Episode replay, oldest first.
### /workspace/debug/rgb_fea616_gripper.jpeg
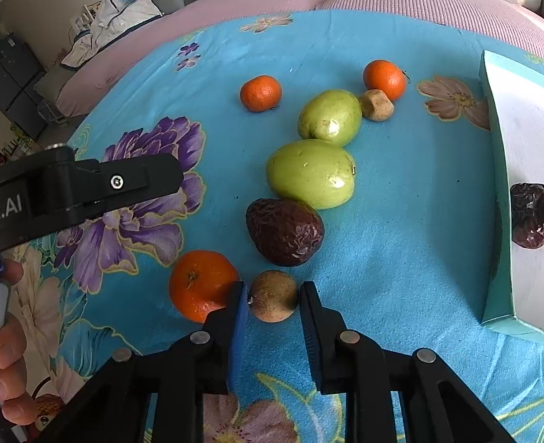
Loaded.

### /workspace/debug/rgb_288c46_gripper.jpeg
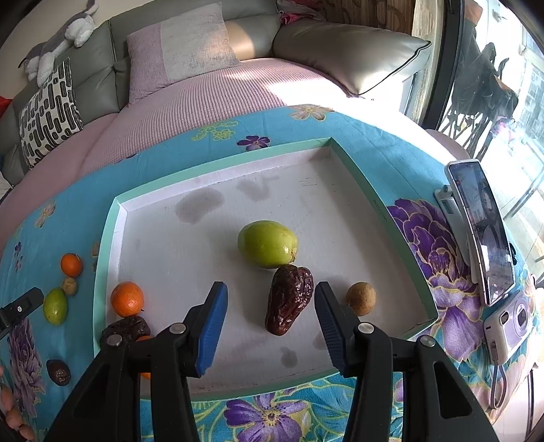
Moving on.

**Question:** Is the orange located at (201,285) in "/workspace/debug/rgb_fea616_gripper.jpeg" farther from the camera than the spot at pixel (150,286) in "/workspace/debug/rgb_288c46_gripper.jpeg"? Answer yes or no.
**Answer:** no

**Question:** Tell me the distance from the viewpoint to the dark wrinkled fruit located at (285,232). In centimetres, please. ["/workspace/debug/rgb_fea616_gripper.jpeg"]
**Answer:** 11.9

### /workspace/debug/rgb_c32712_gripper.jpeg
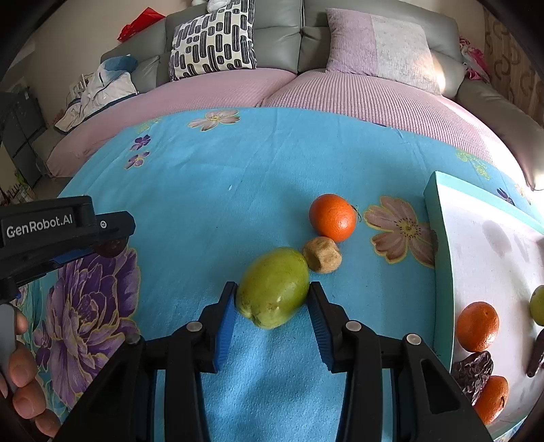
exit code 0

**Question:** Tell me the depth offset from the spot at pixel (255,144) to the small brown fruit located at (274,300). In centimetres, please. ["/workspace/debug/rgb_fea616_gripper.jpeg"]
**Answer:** -7.0

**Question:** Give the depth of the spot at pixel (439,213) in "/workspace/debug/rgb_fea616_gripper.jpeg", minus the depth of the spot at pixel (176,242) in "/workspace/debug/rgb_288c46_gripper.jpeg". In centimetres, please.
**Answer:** -9.3

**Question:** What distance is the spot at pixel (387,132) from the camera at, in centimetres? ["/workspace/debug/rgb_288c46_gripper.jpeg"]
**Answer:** 30.4

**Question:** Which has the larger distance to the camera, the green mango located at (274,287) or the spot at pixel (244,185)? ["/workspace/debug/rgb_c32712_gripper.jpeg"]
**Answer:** spot at pixel (244,185)

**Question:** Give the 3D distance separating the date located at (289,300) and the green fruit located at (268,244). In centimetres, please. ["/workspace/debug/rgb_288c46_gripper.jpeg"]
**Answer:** 4.5

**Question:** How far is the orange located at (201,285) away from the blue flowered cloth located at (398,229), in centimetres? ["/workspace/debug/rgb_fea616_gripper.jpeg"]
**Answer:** 10.5

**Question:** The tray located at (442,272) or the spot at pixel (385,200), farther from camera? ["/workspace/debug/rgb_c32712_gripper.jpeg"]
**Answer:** spot at pixel (385,200)

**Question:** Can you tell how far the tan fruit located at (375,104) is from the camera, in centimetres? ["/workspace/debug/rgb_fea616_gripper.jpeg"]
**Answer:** 15.4

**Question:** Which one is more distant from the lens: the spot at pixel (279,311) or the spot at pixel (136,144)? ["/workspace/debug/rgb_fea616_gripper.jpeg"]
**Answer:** spot at pixel (136,144)

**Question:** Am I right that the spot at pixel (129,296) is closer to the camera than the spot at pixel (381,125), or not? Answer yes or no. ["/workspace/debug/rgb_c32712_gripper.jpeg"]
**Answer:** yes

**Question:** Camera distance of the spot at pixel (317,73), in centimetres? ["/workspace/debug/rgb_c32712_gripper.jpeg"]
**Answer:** 50.9

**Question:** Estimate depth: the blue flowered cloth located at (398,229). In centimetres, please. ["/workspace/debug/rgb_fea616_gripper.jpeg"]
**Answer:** 12.5

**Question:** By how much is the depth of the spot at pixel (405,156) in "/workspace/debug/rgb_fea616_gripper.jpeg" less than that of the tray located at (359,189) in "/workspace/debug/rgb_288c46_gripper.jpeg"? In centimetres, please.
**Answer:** 7.3

